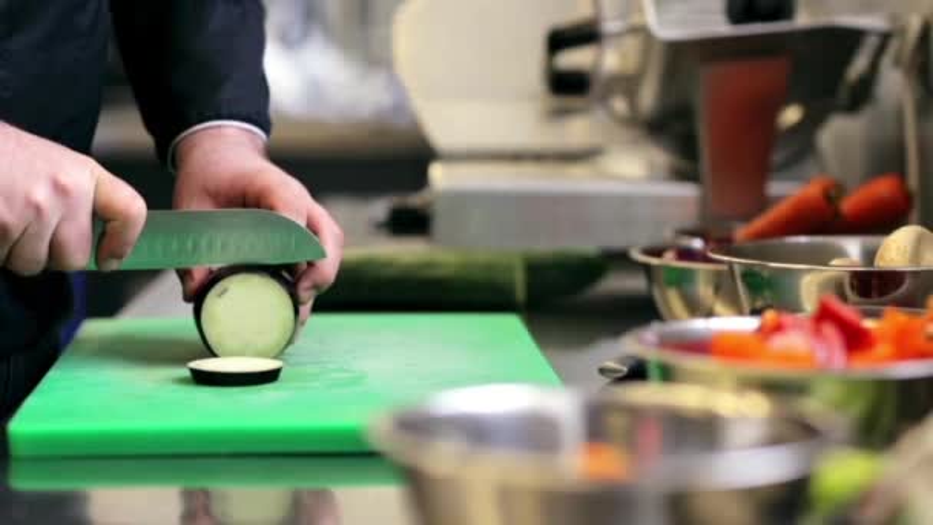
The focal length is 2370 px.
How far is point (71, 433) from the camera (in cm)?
153.3
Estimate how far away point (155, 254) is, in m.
1.785
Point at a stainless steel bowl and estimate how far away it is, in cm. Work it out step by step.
Location: (686, 284)
Edges: (629, 257), (741, 310)
Span in pixels = sqrt((741 - 629)^2 + (310 - 257)^2) = 124 px
Physical span ≈ 9.3 cm
Distance = focal length * physical span / span in pixels = 2370 * 9.3 / 124 = 177.8 cm
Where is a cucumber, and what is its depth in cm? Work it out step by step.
Location: (459, 278)
Edges: (315, 303), (606, 269)
Span in pixels = sqrt((606 - 315)^2 + (303 - 269)^2) = 293 px
Physical span ≈ 28.1 cm
Distance = focal length * physical span / span in pixels = 2370 * 28.1 / 293 = 227.3 cm
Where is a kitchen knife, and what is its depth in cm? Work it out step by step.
Location: (215, 240)
Edges: (92, 243), (316, 240)
Span in pixels = sqrt((316 - 92)^2 + (243 - 240)^2) = 224 px
Physical span ≈ 16.7 cm
Distance = focal length * physical span / span in pixels = 2370 * 16.7 / 224 = 176.7 cm
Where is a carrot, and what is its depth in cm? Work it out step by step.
Location: (797, 212)
Edges: (735, 240), (841, 191)
Span in pixels = sqrt((841 - 735)^2 + (240 - 191)^2) = 117 px
Physical span ≈ 9.6 cm
Distance = focal length * physical span / span in pixels = 2370 * 9.6 / 117 = 194.5 cm
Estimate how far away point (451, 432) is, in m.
1.132
